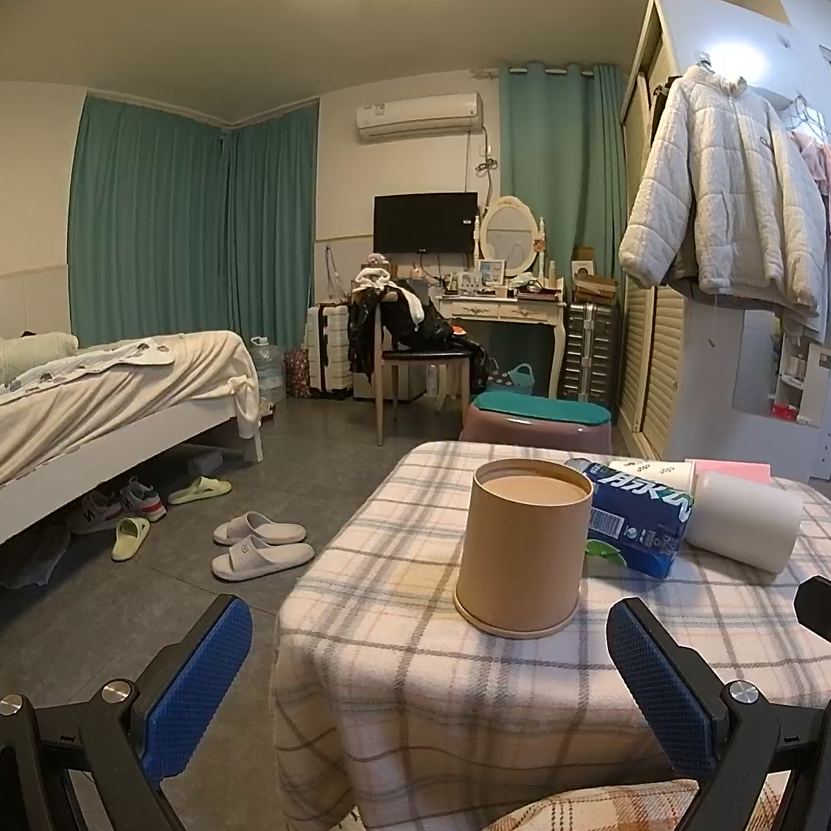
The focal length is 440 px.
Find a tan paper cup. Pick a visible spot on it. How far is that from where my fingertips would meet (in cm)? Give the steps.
Where the fingertips would meet: pixel (427, 589), depth ≈ 13.1 cm
Tan paper cup: pixel (522, 547), depth ≈ 23.3 cm
Ahead = object depth - fingertip depth = 23.3 - 13.1 = 10.2 cm
Right of the fingertips ≈ 5.2 cm
Down from the fingertips ≈ 0.4 cm
Straight-line distance = √(ahead² + right² + down²) = √(10.2² + 5.2² + 0.4²) = 11.5 cm
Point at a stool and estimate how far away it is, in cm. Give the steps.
Pixel: (540, 420)
Edges: (466, 412), (611, 427)
Size in pixels = √((611 - 466)² + (427 - 412)²) = 146 px
True size ≈ 31.7 cm
Distance = focal length × true size / size in pixels = 440 × 31.7 / 146 = 95.5 cm
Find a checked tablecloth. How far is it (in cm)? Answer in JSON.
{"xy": [416, 670], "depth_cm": 22.7}
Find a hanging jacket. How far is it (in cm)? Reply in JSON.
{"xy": [726, 190], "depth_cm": 76.3}
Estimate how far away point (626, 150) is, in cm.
198.9
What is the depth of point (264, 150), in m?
2.751
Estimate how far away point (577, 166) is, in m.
2.165
